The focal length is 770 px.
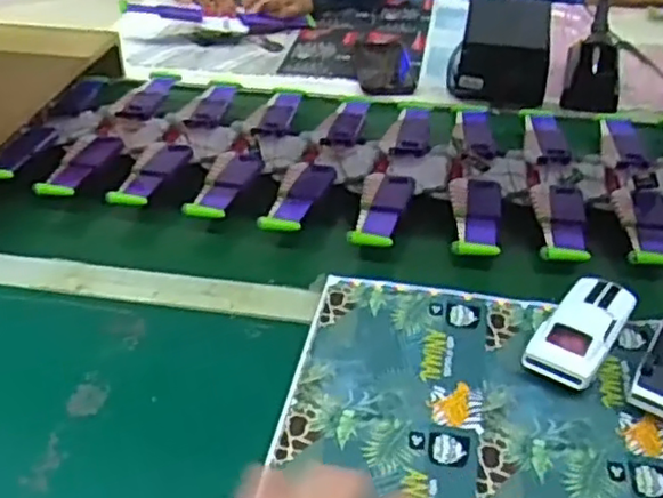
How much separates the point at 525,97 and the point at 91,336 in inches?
25.94

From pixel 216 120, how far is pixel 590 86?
1.621 ft

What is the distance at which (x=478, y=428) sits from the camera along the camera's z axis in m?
0.57

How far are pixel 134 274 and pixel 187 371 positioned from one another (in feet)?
0.46

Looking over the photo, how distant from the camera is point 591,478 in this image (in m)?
0.53

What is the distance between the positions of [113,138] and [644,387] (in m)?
0.62

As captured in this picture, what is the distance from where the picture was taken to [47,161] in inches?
32.54

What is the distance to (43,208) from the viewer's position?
2.650 feet

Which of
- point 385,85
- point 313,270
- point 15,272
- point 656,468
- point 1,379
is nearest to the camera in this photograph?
point 656,468

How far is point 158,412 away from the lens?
1.900 feet

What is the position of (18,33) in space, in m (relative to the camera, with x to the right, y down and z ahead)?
(-0.411, -0.283, 1.030)

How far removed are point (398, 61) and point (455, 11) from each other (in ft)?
0.86

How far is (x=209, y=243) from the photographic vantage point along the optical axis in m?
0.82

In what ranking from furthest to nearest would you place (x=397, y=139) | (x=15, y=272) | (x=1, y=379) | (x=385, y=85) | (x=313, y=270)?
(x=385, y=85) → (x=397, y=139) → (x=313, y=270) → (x=15, y=272) → (x=1, y=379)

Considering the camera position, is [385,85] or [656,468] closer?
[656,468]

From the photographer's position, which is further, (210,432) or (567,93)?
(567,93)

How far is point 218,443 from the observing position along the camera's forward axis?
55.4 centimetres

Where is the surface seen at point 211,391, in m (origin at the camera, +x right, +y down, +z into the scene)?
(-0.093, 0.110, 0.598)

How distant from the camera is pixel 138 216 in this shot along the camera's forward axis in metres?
0.82

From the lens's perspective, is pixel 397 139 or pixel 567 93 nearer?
pixel 397 139

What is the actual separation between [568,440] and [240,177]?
432mm

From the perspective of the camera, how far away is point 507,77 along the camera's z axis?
3.285 ft

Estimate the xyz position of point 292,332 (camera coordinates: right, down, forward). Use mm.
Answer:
(-33, 71, 654)
